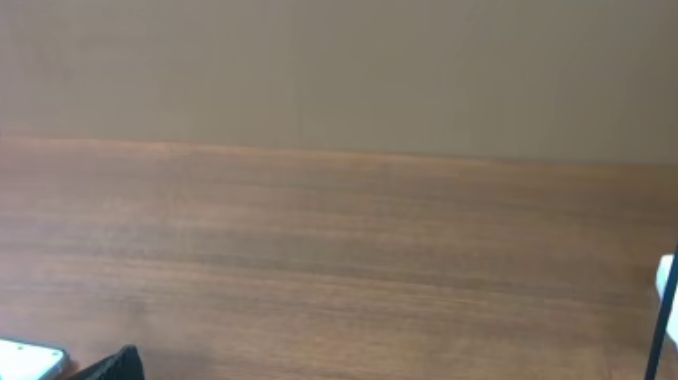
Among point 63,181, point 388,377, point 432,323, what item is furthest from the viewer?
point 63,181

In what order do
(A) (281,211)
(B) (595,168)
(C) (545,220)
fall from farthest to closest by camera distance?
1. (B) (595,168)
2. (A) (281,211)
3. (C) (545,220)

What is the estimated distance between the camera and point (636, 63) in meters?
0.541

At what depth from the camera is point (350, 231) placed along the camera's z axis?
19.90 inches

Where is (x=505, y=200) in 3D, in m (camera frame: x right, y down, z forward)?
(0.158, 0.010, 0.532)

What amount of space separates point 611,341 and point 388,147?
35.0 cm

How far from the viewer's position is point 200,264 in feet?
1.557

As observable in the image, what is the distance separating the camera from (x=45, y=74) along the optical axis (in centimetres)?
71.5

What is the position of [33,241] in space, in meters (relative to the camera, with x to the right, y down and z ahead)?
(-0.253, 0.043, 0.526)

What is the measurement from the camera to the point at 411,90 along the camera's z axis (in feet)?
2.010

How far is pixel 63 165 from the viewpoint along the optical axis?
2.212ft

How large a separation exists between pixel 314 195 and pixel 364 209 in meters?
0.058

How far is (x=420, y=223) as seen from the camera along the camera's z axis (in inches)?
19.93

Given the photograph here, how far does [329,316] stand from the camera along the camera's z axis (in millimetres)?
404

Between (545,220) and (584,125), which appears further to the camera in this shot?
(584,125)

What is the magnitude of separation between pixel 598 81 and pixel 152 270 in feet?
1.476

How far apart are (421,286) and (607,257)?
0.154m

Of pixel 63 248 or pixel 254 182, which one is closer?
pixel 63 248

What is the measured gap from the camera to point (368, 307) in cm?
41.0

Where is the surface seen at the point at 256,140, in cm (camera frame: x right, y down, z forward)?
(-9.2, -5.8, 68.6)

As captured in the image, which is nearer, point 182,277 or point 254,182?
point 182,277

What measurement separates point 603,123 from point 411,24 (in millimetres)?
228

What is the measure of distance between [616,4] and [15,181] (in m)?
0.630
